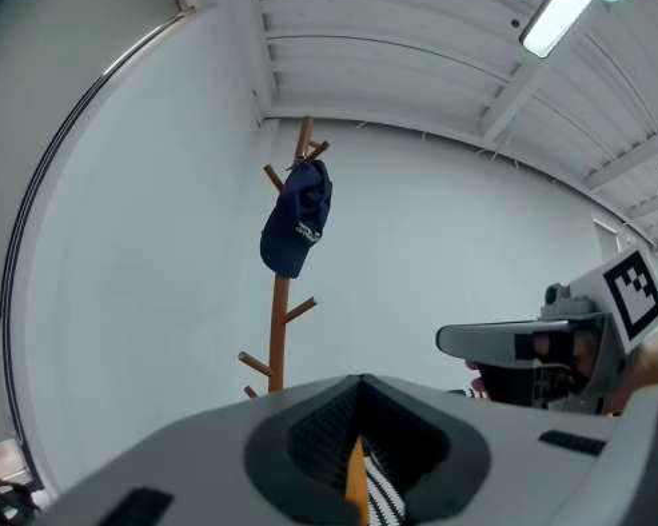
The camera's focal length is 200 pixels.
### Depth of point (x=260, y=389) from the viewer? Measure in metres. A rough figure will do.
1.08 m

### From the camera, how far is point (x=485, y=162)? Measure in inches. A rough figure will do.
58 in

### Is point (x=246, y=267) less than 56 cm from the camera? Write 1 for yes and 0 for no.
0

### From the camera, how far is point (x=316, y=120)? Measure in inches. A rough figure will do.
62 in

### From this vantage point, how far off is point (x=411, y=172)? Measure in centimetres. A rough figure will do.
143 cm

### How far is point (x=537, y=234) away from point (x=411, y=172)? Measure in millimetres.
1339 mm

